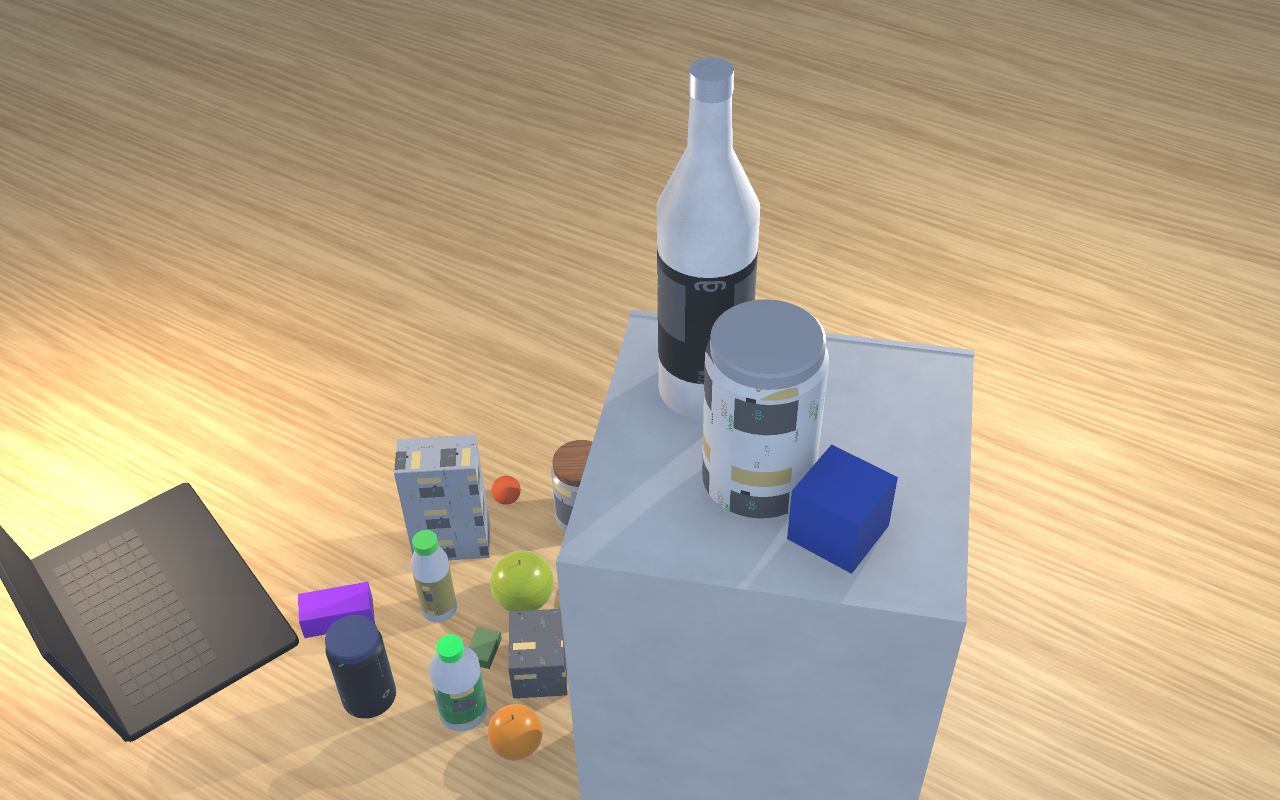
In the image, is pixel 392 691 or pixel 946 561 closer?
pixel 946 561

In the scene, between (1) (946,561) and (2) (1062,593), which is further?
(2) (1062,593)

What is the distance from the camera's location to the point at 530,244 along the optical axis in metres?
2.22

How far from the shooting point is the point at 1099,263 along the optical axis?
216.2cm

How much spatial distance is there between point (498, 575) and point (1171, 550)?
2.902 ft

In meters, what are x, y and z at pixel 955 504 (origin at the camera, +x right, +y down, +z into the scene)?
(0.241, 0.080, 1.010)

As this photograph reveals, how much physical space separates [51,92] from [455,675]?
66.53 inches

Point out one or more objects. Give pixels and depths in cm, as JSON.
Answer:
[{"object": "bottle", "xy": [702, 239], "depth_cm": 94.6}, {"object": "jar", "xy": [360, 666], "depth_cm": 151.3}]

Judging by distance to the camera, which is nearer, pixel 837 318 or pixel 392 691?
pixel 392 691

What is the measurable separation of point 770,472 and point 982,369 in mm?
1122

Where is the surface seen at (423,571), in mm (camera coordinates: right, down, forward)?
(-265, 210, 1617)

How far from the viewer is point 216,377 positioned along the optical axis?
2011mm

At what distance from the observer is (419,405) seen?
1.96m

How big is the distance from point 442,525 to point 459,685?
25.9 cm

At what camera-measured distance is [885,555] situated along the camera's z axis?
0.98 meters

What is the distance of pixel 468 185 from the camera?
234.2 centimetres

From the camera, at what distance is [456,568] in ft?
5.74

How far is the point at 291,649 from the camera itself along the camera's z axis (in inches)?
65.53
